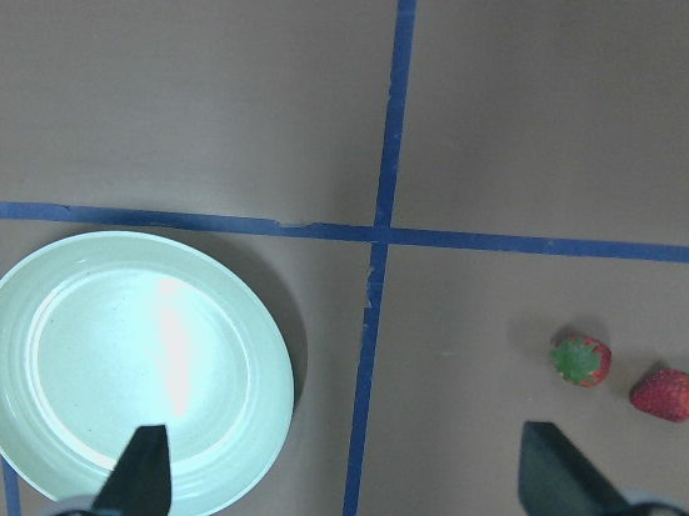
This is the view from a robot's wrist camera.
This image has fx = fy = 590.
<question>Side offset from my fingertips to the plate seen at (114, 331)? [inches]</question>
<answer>Left: 5.2 in</answer>
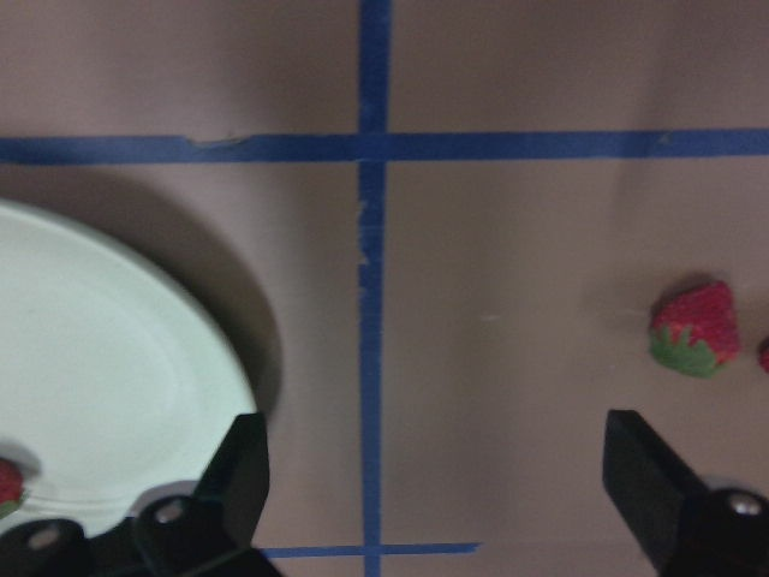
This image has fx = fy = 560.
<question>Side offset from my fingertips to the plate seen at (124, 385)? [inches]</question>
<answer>Left: 5.0 in</answer>
